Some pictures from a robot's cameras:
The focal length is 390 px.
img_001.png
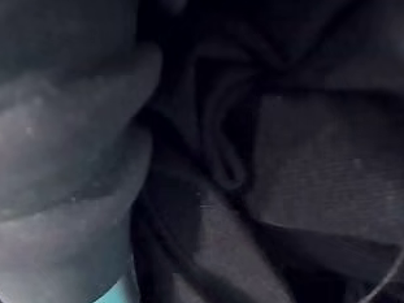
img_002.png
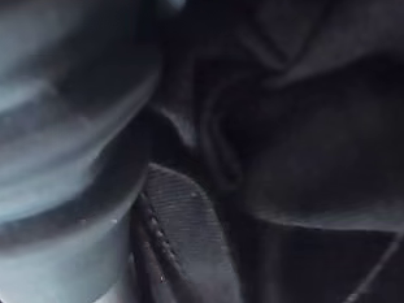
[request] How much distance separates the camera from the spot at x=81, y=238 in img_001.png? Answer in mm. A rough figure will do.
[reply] 62 millimeters
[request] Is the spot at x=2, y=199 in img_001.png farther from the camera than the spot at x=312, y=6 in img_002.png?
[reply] No
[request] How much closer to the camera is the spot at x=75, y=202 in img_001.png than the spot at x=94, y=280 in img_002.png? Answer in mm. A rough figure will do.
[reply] 25 millimeters
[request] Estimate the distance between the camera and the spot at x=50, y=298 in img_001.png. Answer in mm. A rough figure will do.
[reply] 70 millimeters
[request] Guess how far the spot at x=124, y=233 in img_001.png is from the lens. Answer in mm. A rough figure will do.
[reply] 73 millimeters
